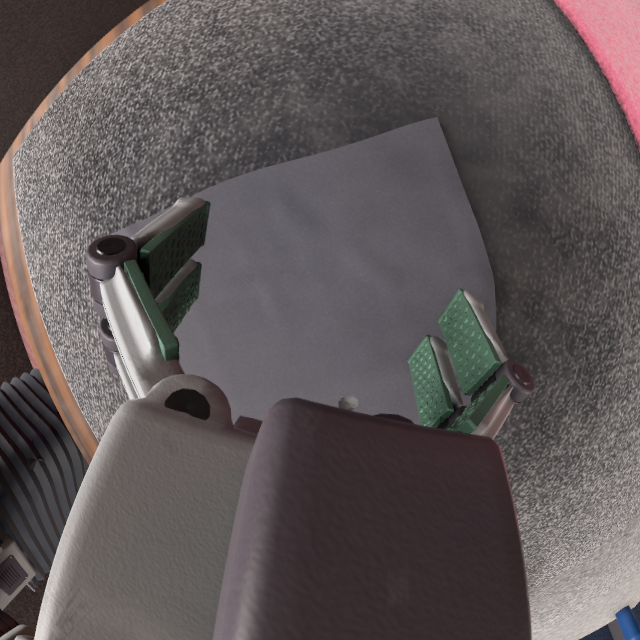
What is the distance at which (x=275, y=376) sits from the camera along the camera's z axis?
242 mm

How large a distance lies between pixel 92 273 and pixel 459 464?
0.302ft

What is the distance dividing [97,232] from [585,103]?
0.485 meters

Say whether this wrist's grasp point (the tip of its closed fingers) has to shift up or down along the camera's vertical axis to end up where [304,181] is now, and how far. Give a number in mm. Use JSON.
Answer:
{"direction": "up", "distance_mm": 87}

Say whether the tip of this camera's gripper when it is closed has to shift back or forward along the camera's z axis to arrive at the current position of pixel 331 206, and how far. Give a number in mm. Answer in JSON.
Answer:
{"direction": "forward", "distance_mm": 71}

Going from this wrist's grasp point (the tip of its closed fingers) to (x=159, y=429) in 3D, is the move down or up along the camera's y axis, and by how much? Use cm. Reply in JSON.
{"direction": "down", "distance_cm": 3.0}

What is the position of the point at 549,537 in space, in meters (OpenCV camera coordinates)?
(0.302, 0.286, 0.249)

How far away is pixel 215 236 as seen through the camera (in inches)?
8.82

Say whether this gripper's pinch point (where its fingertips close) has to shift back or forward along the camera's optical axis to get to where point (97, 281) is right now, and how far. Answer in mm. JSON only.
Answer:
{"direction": "back", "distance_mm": 66}

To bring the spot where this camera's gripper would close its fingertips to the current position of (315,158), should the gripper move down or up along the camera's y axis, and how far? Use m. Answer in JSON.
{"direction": "up", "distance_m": 0.103}

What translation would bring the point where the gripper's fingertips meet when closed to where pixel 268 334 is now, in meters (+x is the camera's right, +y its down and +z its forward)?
(-0.042, 0.024, 0.100)

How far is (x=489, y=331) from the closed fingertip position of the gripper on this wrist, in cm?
7.3

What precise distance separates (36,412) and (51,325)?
0.374 meters

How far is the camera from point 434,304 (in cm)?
21.1

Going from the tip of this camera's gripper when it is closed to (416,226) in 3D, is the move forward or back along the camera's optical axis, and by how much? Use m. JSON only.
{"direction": "forward", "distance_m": 0.065}

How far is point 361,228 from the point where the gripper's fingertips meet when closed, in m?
0.092

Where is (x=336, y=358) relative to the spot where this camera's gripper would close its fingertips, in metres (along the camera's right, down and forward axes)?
(0.011, 0.042, 0.096)

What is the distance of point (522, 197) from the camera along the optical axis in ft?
0.607

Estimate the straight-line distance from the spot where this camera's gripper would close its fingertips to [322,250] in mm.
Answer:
87

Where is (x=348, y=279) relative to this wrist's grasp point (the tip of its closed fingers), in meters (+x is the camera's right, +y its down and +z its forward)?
(0.019, -0.016, 0.081)
